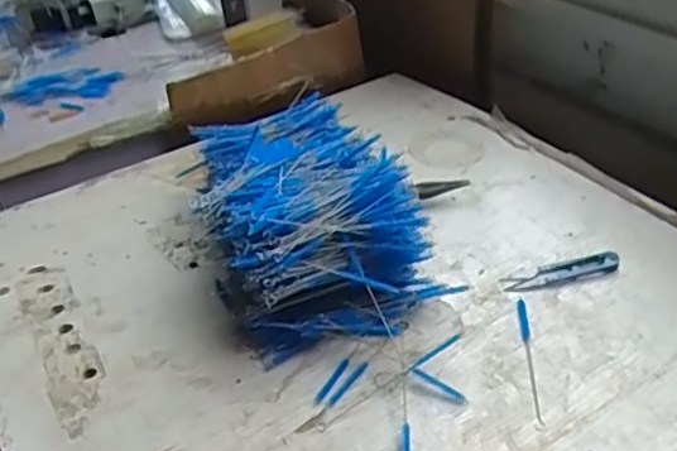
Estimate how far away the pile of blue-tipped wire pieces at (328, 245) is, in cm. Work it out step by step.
Opposite edges: (314, 92), (384, 336)
Real span across the view ≈ 23.7 cm
Span in pixels = √((384 - 314)² + (336 - 92)²) = 254 px
Focal length ≈ 710 px
Distance = focal length × real span / span in pixels = 710 × 23.7 / 254 = 66.2 cm
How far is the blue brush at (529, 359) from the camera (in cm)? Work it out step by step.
Opposite edges: (520, 297), (539, 425)
Real span across the view ≈ 9.9 cm
Span in pixels = √((539 - 520)² + (425 - 297)²) = 129 px
Distance = focal length × real span / span in pixels = 710 × 9.9 / 129 = 54.5 cm
